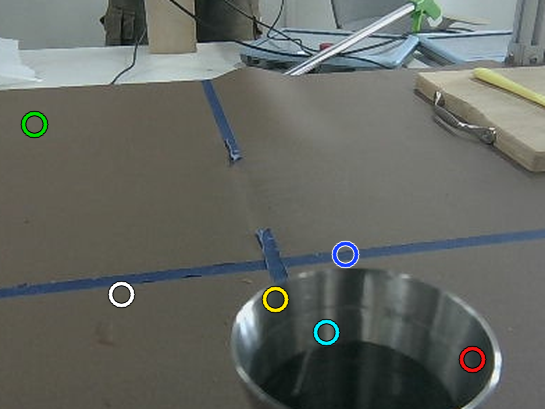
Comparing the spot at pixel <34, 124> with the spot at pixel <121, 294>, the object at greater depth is the spot at pixel <34, 124>.
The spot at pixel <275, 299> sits seventeen centimetres from the camera.
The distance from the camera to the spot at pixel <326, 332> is seventeen centimetres.
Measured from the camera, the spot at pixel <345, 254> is thirty-seven centimetres away.
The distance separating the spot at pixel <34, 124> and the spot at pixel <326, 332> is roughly forty-eight centimetres.
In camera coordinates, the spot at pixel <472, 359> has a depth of fifteen centimetres.
